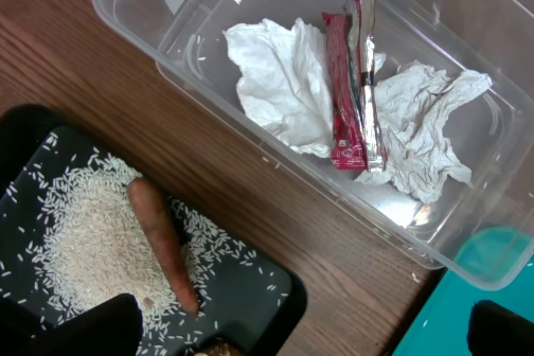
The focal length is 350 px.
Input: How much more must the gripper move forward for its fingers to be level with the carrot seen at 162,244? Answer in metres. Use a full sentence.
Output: In the gripper's forward direction, the gap from the tips to the carrot seen at 162,244 measures 0.16 metres.
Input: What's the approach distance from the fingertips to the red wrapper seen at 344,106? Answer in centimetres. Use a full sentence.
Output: Only counting the approach direction, the red wrapper seen at 344,106 is forward of the fingertip plane by 19 centimetres.
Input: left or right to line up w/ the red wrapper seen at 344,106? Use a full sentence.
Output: The side of the gripper that the red wrapper seen at 344,106 is on is the right.
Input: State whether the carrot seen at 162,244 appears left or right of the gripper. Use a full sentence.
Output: In this image, the carrot seen at 162,244 sits on the gripper's left.
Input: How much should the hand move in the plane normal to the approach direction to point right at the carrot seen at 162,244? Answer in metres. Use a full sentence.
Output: The sideways and vertical offset from the gripper's axis to the carrot seen at 162,244 is 0.12 metres to the left and 0.09 metres down.
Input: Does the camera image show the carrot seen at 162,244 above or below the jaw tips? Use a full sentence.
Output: In the camera image, the carrot seen at 162,244 is above the jaw tips.
